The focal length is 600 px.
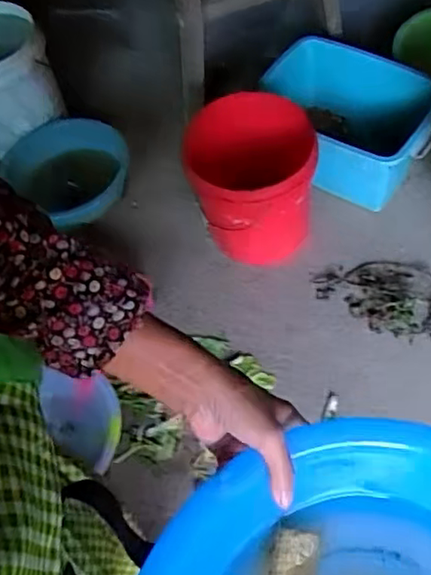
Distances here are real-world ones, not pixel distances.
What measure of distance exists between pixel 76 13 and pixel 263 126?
103.3 cm

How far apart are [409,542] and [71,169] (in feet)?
4.788

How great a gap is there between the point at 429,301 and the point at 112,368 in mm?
1102

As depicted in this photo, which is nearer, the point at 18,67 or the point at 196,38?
the point at 196,38

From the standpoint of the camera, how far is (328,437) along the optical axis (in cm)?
51.7

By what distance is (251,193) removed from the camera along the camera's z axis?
126.3 cm

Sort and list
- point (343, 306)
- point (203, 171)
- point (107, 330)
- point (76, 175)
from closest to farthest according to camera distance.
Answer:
point (107, 330), point (203, 171), point (343, 306), point (76, 175)

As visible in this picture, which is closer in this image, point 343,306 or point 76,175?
point 343,306

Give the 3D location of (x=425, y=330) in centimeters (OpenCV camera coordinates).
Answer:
(48.7, 10.0, 136.7)

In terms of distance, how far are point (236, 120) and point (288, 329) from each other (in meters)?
0.509

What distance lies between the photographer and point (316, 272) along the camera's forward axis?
150.7cm

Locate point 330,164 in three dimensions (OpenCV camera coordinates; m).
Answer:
(0.286, -0.307, 1.463)

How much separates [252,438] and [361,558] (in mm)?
143

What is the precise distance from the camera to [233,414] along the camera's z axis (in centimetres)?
47.5

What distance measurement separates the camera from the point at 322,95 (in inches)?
64.51

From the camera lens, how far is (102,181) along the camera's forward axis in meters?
1.727

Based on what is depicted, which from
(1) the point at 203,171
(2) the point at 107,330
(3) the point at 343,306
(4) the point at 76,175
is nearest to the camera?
(2) the point at 107,330

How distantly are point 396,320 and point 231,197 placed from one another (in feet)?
1.607

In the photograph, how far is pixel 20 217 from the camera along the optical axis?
1.373 feet

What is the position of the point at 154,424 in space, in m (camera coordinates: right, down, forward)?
(-0.132, 0.299, 1.369)

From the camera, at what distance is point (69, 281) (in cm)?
44.2

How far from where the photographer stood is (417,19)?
5.235ft

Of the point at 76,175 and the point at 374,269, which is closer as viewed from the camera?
the point at 374,269
